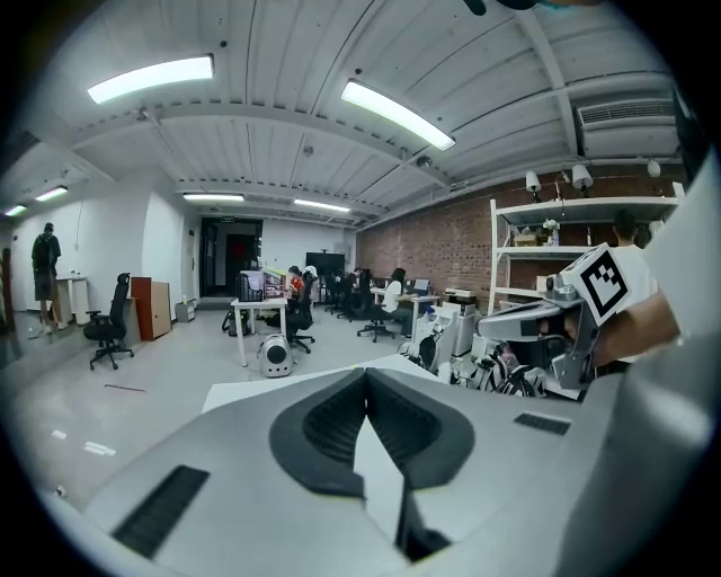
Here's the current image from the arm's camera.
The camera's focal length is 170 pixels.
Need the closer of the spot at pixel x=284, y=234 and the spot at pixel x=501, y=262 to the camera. The spot at pixel x=501, y=262.
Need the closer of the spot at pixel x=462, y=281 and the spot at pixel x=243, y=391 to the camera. The spot at pixel x=243, y=391.
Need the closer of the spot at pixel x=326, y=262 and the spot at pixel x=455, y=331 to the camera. The spot at pixel x=455, y=331.
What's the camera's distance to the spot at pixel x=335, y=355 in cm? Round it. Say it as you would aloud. Two hundred eighteen centimetres.
